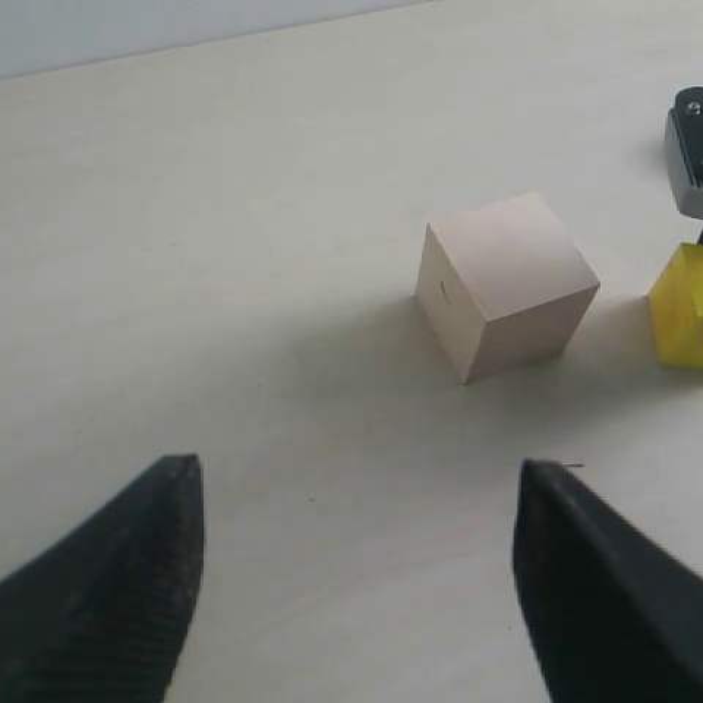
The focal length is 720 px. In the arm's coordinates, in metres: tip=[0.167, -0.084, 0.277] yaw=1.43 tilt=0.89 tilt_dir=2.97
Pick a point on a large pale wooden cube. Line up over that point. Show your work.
Large pale wooden cube: pixel (506, 286)
Going straight down, the gripper lands at: (339, 671)
Offset right in the picture ≈ 0.094 m
Offset up in the picture ≈ 0.200 m
Picture right, in the arm's axes = (cos(yaw), sin(yaw)) = (cos(1.43), sin(1.43)) = (0.140, 0.990)
Picture up, in the arm's axes = (-sin(yaw), cos(yaw)) = (-0.990, 0.140)
Move = offset right × picture right + offset up × picture up = 0.094 × (0.140, 0.990) + 0.200 × (-0.990, 0.140) = (-0.185, 0.121) m
Target = tip + move = (0.167, -0.084) + (-0.185, 0.121) = (-0.018, 0.037) m
Length of the move = √((-0.185)² + 0.121²) = 0.221 m
Lined up already (within 0.02 m)? 0.221 ≥ 0.02, so no
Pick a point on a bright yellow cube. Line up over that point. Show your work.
Bright yellow cube: pixel (689, 311)
Going straight down, the gripper lands at: (339, 671)
Offset right in the picture ≈ 0.215 m
Offset up in the picture ≈ 0.202 m
Picture right, in the arm's axes = (cos(yaw), sin(yaw)) = (cos(1.43), sin(1.43)) = (0.140, 0.990)
Picture up, in the arm's axes = (-sin(yaw), cos(yaw)) = (-0.990, 0.140)
Move = offset right × picture right + offset up × picture up = 0.215 × (0.140, 0.990) + 0.202 × (-0.990, 0.140) = (-0.170, 0.241) m
Target = tip + move = (0.167, -0.084) + (-0.170, 0.241) = (-0.003, 0.157) m
Length of the move = √((-0.170)² + 0.241²) = 0.295 m
Lined up already (within 0.02 m)? 0.295 ≥ 0.02, so no
